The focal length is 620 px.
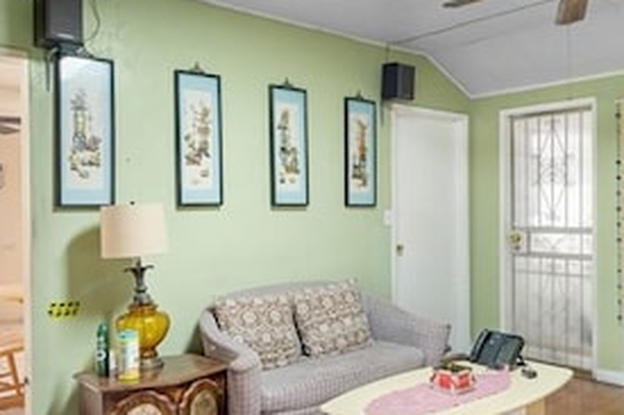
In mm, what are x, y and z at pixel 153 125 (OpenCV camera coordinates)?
(-896, -481, 3874)

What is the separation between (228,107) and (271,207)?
2.35ft

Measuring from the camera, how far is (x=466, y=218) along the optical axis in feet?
18.2

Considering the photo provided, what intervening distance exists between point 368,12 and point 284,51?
64 centimetres

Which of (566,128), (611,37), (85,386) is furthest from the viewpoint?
(566,128)

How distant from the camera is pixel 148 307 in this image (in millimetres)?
3495

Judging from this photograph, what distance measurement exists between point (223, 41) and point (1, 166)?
16.3 feet

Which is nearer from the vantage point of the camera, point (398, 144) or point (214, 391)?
point (214, 391)

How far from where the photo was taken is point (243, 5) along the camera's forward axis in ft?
13.6

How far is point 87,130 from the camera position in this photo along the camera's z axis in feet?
12.0

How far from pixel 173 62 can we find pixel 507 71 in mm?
2662

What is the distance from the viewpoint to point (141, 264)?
3.78 meters

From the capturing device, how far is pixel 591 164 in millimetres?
4701

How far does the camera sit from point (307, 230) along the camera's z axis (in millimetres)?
4503

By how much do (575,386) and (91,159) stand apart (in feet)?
12.1

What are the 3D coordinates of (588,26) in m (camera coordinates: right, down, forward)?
(1.95, -1.28, 4.10)

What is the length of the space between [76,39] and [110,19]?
0.41m

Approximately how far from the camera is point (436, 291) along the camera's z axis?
17.7ft

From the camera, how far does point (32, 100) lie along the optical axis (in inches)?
139

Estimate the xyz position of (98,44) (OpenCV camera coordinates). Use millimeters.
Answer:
(-1147, -911, 3723)

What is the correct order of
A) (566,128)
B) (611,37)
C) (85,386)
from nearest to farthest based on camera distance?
(85,386)
(611,37)
(566,128)

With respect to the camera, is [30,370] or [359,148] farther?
[359,148]

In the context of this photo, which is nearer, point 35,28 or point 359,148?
point 35,28
